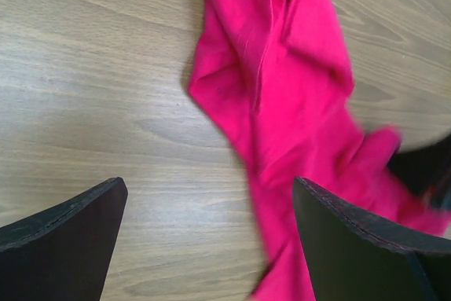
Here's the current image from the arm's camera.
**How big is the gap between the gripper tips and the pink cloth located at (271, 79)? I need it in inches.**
6.1 inches.

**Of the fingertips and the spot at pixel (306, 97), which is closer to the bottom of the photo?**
The fingertips.

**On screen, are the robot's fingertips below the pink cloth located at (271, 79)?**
Yes.

